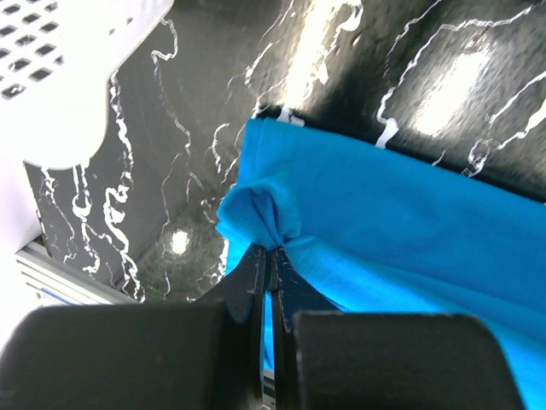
What's the range from the camera to point x=522, y=168, in centimeters? Round it. Answer in JSON.

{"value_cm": 17}

What's the camera depth reading for point x=149, y=56, in centimeters? Round it. Answer in JSON.

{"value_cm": 20}

Please report the distance between the lens and point x=271, y=29. Measure in centimeters. Round it. Answer in JSON.

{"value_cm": 17}

